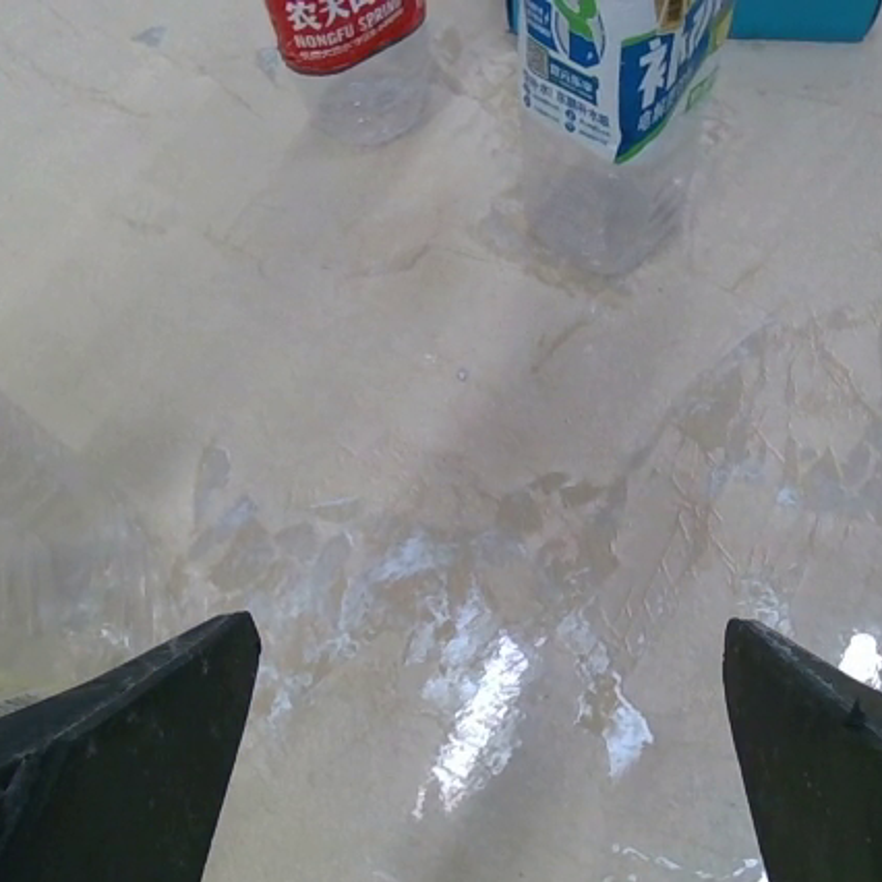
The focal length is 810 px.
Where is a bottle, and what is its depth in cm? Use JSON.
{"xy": [615, 71], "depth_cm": 25.9}
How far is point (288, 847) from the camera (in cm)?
26.2
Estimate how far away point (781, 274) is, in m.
0.36
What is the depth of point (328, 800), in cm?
26.8
